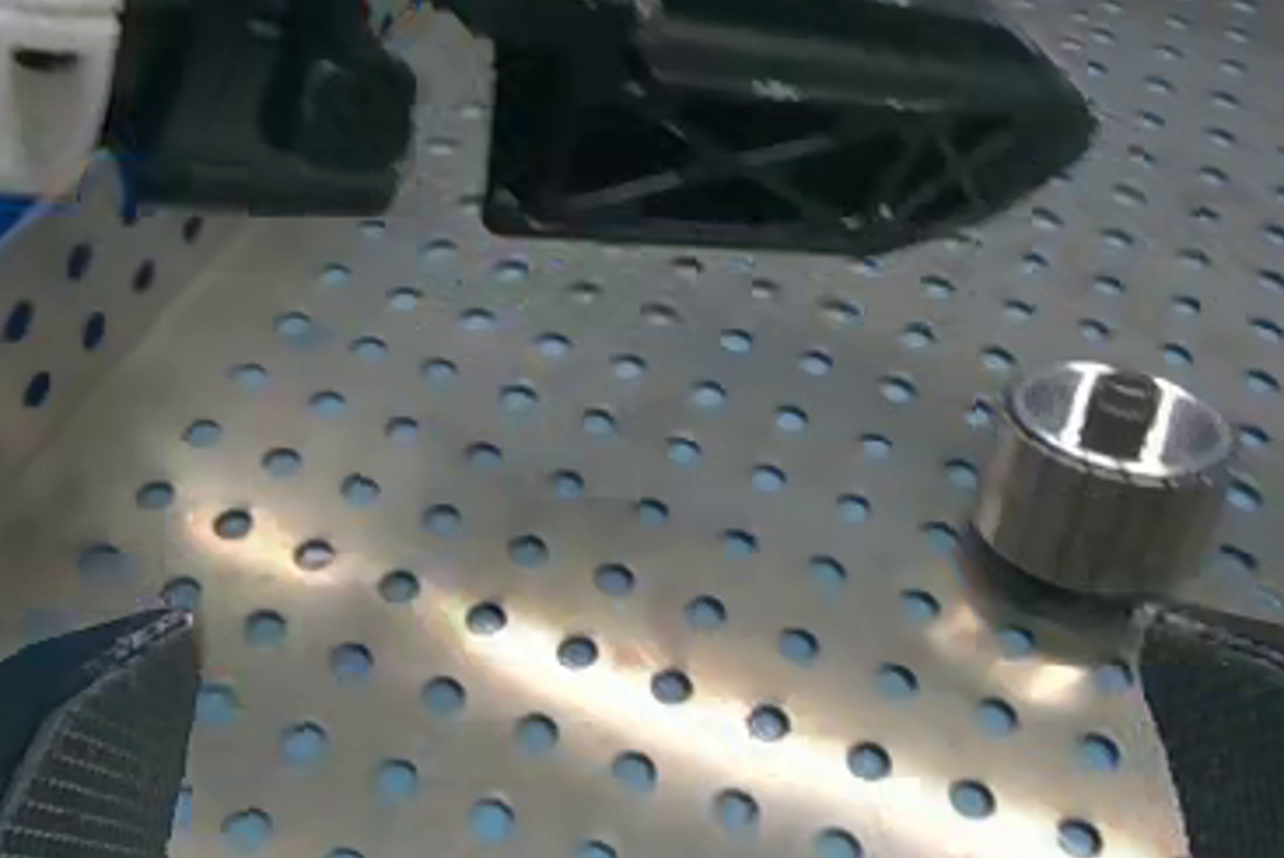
the roller at (1096, 474) width (real):
35 millimetres
the roller at (1096, 474) camera range:
212 millimetres
